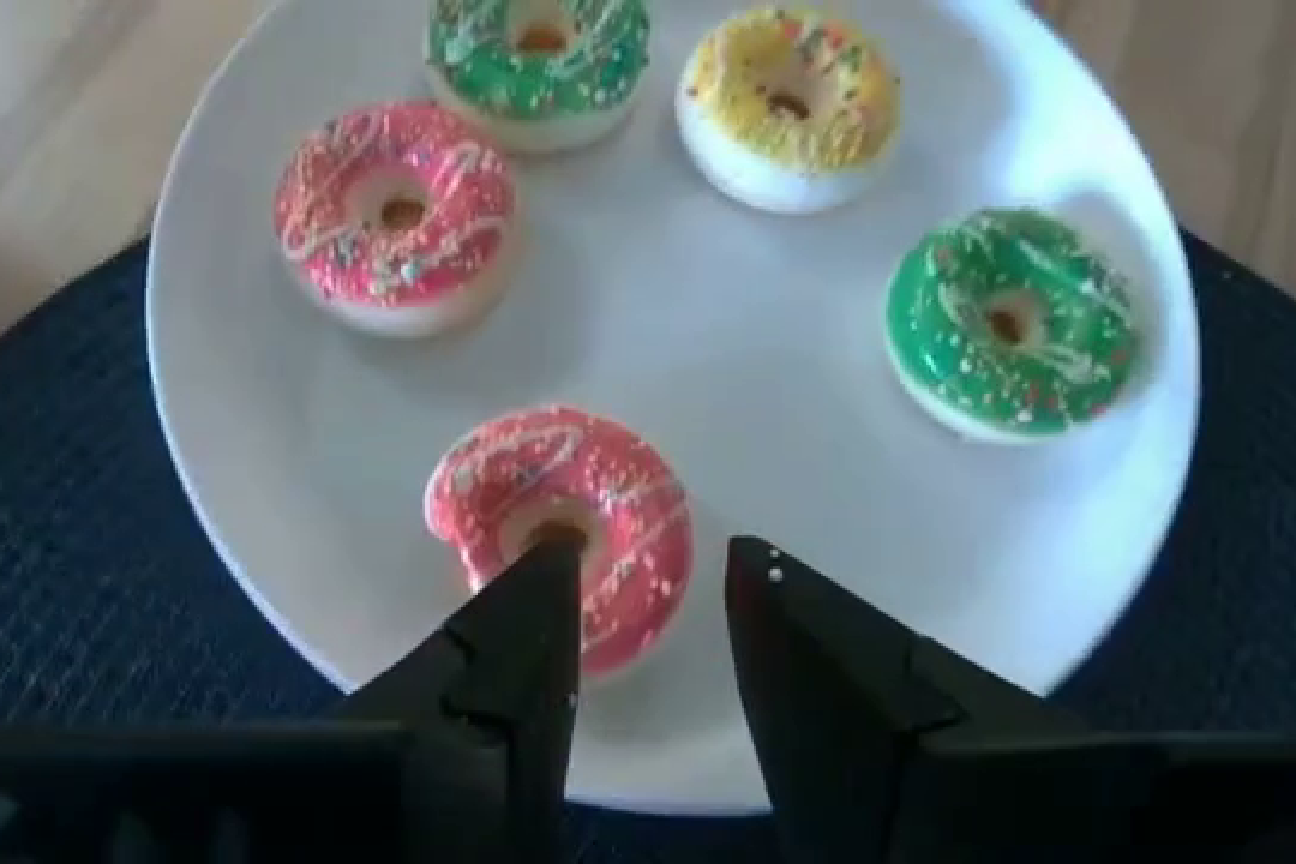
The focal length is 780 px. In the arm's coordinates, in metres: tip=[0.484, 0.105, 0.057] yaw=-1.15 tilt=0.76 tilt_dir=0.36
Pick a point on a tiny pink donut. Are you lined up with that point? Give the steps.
Tiny pink donut: pixel (594, 490)
Spot straight below the gripper: (654, 602)
Error right in the image: about -0.009 m
Error up in the image: about 0.018 m
Image right, in the arm's axes = (cos(yaw), sin(yaw)) = (cos(-1.15), sin(-1.15)) = (0.408, -0.913)
Image up, in the arm's axes = (-sin(yaw), cos(yaw)) = (0.913, 0.408)
Move = error right * image right + error up * image up = -0.009 * (0.408, -0.913) + 0.018 * (0.913, 0.408) = (0.013, 0.016) m
Goal = tip + move = (0.484, 0.105) + (0.013, 0.016) = (0.497, 0.121) m
Length of the move = sqrt(0.013^2 + 0.016^2) = 0.021 m
Lined up (within 0.02 m)? 0.021 >= 0.02, so no
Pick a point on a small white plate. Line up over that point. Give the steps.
Small white plate: pixel (258, 457)
Spot straight below the gripper: (654, 602)
Error right in the image: about -0.069 m
Error up in the image: about 0.025 m
Image right, in the arm's axes = (cos(yaw), sin(yaw)) = (cos(-1.15), sin(-1.15)) = (0.408, -0.913)
Image up, in the arm's axes = (-sin(yaw), cos(yaw)) = (0.913, 0.408)
Move = error right * image right + error up * image up = -0.069 * (0.408, -0.913) + 0.025 * (0.913, 0.408) = (-0.005, 0.073) m
Goal = tip + move = (0.484, 0.105) + (-0.005, 0.073) = (0.479, 0.178) m
Length of the move = sqrt((-0.005)^2 + 0.073^2) = 0.073 m
Lined up to begin with (within 0.02 m)? 0.073 >= 0.02, so no
